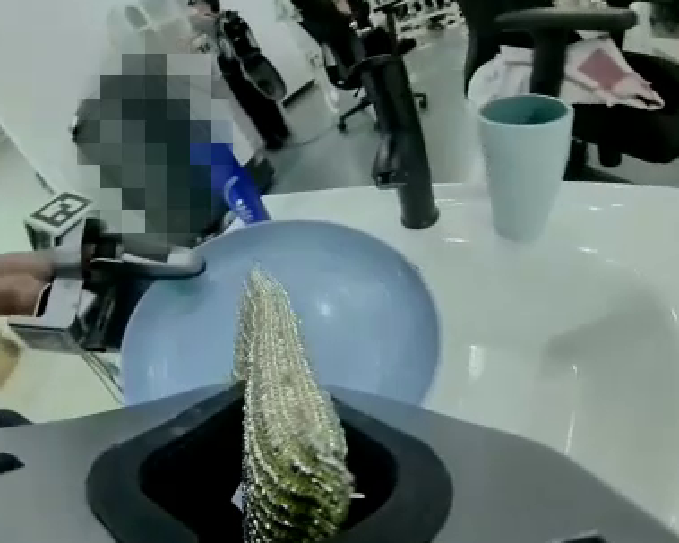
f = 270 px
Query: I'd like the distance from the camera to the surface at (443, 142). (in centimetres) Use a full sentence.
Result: The range from the camera to the surface at (443, 142) is 133.8 centimetres.
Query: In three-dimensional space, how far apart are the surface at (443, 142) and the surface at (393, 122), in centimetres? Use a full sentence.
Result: The direct distance between the surface at (443, 142) and the surface at (393, 122) works out to 132.5 centimetres.
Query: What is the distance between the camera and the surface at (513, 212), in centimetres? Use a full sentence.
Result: Measured from the camera, the surface at (513, 212) is 24.1 centimetres away.
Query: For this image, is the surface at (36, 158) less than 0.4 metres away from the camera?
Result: nope
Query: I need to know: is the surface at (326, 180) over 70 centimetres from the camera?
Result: yep
